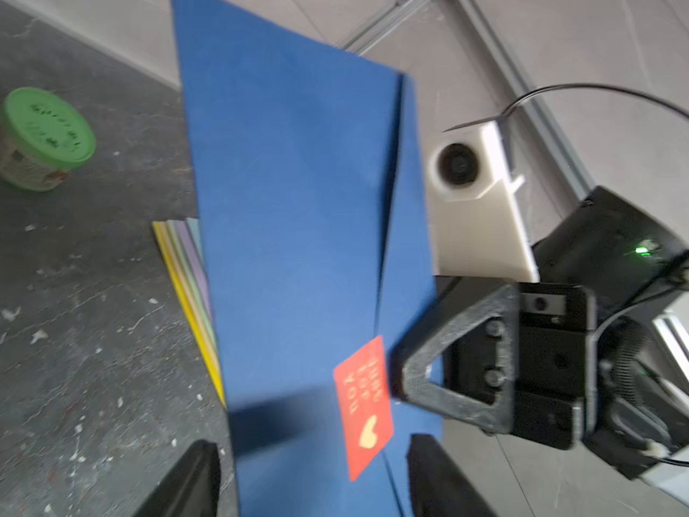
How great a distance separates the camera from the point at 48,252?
0.290 meters

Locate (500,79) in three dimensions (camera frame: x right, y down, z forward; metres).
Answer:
(0.282, -0.306, 0.689)

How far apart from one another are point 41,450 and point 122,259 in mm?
173

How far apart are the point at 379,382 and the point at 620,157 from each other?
69.8cm

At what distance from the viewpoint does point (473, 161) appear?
179mm

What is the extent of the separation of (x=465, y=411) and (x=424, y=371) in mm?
29

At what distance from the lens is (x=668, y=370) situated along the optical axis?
1.988 feet

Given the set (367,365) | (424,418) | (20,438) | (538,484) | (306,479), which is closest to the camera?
(306,479)

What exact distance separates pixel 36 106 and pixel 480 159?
349 millimetres

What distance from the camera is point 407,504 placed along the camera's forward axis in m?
0.134

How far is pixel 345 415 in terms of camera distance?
113mm

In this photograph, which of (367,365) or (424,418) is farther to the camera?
(424,418)

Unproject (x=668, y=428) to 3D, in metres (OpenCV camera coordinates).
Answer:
(0.208, 0.103, 0.255)

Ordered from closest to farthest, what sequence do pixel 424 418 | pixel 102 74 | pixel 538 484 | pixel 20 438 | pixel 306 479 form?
1. pixel 306 479
2. pixel 424 418
3. pixel 20 438
4. pixel 102 74
5. pixel 538 484

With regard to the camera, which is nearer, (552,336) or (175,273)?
(552,336)

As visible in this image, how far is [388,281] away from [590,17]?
0.761 metres

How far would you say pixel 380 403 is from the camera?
0.413 feet

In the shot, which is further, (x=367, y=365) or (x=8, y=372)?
(x=8, y=372)

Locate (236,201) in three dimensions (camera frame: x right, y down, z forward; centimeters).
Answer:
(-2.7, -1.3, 8.7)

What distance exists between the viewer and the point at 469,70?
707mm

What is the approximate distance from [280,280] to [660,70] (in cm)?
79.4

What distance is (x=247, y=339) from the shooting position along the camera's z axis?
0.088 m

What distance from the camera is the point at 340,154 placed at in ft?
0.385
